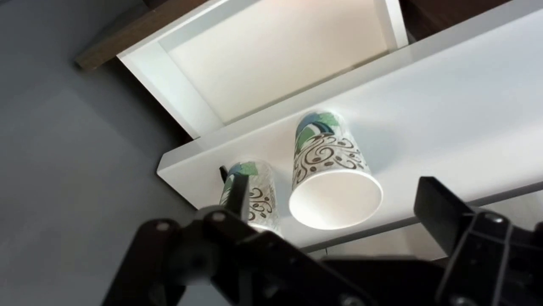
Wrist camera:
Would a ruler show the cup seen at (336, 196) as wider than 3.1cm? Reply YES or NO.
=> YES
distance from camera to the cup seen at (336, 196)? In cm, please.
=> 30.0
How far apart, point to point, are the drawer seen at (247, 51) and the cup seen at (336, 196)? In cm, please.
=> 27.2
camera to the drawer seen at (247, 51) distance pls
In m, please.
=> 0.464
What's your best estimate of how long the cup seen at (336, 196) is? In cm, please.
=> 11.6
